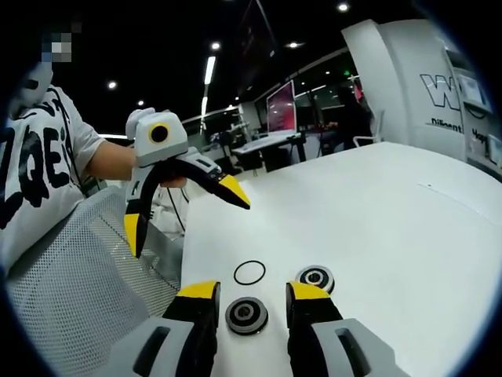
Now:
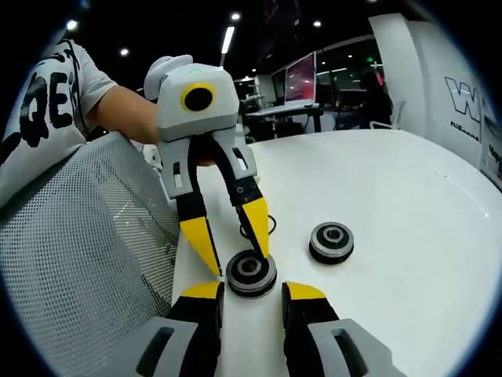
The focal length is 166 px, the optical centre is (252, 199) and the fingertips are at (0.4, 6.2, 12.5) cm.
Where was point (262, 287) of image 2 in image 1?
[256, 327]
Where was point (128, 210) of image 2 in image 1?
[131, 261]
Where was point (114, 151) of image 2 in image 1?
[112, 206]
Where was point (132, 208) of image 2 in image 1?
[135, 259]
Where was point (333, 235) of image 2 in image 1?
[314, 278]
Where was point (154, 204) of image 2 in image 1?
[154, 253]
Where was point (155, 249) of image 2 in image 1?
[160, 294]
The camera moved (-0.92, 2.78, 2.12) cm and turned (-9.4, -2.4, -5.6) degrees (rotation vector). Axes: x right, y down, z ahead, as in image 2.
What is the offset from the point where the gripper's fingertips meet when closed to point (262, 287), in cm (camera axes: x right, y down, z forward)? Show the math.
Same point in image 1: (256, 327)
Lens distortion: too large to triangulate
Estimated depth ~ 11.5 cm
Right of the camera ~ 0.7 cm
Down from the camera ~ 6.7 cm
Offset = (right, down, depth) - fingertips = (0.7, 6.7, 11.5) - (0.4, 6.2, 12.5) = (0.3, 0.5, -1.0) cm
Would closing now pinch that exact spot? yes
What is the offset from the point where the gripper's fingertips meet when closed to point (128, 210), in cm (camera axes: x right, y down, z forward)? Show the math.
Same point in image 1: (131, 261)
Lens distortion: too large to triangulate
Estimated depth ~ 16.3 cm
Right of the camera ~ -15.4 cm
Down from the camera ~ 1.3 cm
Offset = (right, down, depth) - fingertips = (-15.4, 1.3, 16.3) - (0.4, 6.2, 12.5) = (-15.8, -4.9, 3.8) cm
Would closing now pinch that exact spot? no
